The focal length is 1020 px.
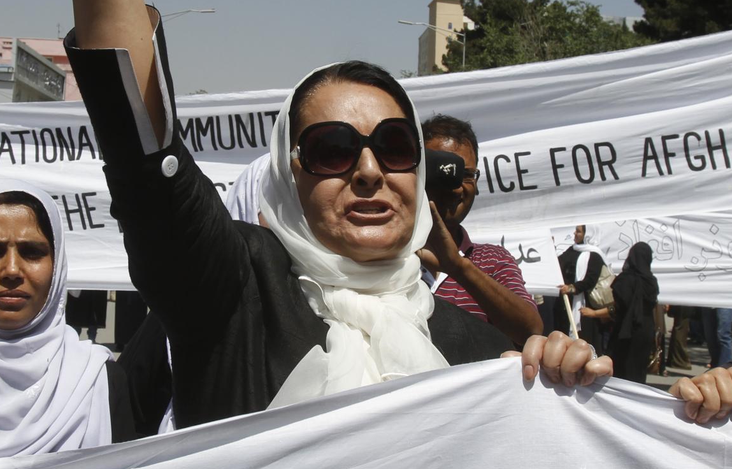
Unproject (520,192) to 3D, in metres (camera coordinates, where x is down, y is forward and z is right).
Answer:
(-0.24, 5.74, 0.86)

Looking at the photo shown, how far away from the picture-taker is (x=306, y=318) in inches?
67.4

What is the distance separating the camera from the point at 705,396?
1.72 metres

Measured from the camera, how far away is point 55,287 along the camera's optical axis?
2973mm

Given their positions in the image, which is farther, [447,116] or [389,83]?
[447,116]

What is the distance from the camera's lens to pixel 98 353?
2945 millimetres

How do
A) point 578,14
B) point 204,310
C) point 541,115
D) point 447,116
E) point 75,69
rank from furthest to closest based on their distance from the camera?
point 578,14
point 541,115
point 447,116
point 204,310
point 75,69

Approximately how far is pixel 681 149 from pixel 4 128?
417 cm

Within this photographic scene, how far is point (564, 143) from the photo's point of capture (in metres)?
5.63

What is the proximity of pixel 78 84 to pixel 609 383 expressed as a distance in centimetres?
96

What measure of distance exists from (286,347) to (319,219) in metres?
0.23

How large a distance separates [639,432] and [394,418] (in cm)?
40

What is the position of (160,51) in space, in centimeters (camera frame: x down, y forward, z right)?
(-27, 146, -30)

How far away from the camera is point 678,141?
5.50 m

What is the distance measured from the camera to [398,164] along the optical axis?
5.79 ft

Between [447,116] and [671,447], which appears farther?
[447,116]

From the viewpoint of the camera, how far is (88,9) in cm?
138

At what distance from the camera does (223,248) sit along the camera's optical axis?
1.56 m

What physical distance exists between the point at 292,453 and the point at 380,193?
1.49 feet

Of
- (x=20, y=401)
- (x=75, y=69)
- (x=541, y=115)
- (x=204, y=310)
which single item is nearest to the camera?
(x=75, y=69)

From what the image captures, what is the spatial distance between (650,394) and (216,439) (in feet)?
2.31

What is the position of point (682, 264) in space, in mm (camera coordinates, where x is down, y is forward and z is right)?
(167, 6111, 1837)

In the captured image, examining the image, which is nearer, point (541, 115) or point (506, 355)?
point (506, 355)
